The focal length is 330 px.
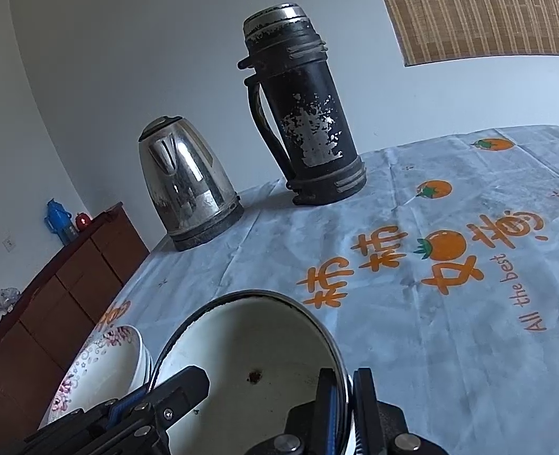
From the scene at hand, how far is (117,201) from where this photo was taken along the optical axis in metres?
2.344

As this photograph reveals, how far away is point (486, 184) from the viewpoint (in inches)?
15.28

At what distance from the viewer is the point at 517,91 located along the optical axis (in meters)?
1.305

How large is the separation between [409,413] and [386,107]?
5.504 feet

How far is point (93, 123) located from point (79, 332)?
4.694 ft

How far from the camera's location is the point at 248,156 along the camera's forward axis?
191.8 centimetres

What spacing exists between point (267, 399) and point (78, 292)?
7.072ft

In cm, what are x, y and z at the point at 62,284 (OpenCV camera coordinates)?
(-139.6, 26.6, 171.6)

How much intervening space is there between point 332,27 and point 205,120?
0.886 meters

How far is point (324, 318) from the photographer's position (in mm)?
288

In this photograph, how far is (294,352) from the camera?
134mm

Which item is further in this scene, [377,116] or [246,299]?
[377,116]

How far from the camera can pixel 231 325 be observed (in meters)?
0.151

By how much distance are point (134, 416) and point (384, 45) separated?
5.798ft

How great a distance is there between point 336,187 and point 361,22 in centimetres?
138.1

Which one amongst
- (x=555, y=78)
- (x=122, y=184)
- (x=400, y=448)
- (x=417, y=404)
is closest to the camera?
(x=400, y=448)

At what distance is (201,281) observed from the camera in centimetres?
46.3

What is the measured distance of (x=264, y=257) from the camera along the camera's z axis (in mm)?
441

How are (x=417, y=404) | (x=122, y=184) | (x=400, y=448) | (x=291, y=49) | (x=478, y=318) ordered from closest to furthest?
(x=400, y=448) → (x=417, y=404) → (x=478, y=318) → (x=291, y=49) → (x=122, y=184)

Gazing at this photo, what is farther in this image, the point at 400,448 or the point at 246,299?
the point at 246,299

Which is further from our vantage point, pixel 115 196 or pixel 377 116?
pixel 115 196

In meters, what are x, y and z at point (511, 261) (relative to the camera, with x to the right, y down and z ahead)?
(0.213, 0.023, 0.246)

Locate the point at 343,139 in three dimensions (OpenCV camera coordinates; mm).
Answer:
(94, -139, 489)
